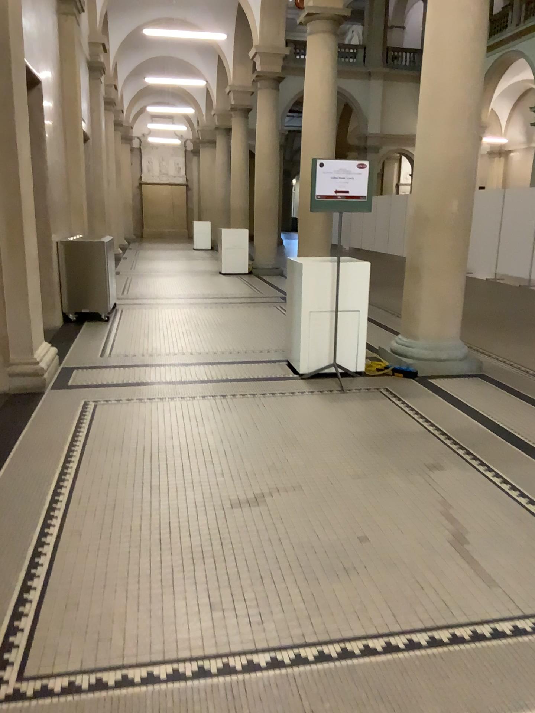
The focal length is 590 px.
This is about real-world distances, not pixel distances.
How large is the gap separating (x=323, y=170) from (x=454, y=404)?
6.85ft

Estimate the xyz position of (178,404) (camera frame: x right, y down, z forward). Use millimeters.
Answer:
(-674, 369, 4441)

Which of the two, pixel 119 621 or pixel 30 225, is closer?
pixel 119 621

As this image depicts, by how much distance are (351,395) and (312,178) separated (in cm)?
175

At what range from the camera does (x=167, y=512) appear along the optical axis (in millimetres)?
2850

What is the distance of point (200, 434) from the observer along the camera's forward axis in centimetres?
385

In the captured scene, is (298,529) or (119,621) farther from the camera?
(298,529)

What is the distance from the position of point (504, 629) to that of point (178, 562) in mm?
1262

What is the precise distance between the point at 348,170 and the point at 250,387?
191cm

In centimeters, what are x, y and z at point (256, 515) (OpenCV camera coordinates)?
(-6, 77, 285)

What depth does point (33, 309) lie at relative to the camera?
472 centimetres

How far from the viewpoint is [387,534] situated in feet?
8.85

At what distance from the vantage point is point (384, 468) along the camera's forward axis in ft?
11.1

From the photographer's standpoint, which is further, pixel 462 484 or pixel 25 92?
pixel 25 92

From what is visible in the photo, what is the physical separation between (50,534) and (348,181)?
3383 millimetres

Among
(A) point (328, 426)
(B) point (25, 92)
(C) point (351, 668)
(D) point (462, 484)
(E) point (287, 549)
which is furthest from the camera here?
(B) point (25, 92)

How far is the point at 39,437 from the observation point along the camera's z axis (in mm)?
3777

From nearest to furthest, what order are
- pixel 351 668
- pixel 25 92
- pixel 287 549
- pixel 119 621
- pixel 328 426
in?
pixel 351 668
pixel 119 621
pixel 287 549
pixel 328 426
pixel 25 92

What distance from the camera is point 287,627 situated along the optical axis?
210 cm

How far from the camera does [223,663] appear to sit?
1.92 meters

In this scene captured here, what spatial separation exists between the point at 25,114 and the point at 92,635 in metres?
3.92

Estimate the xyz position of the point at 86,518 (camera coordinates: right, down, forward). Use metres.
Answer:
(-0.85, 0.77, 2.78)

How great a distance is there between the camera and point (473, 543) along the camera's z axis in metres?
2.64
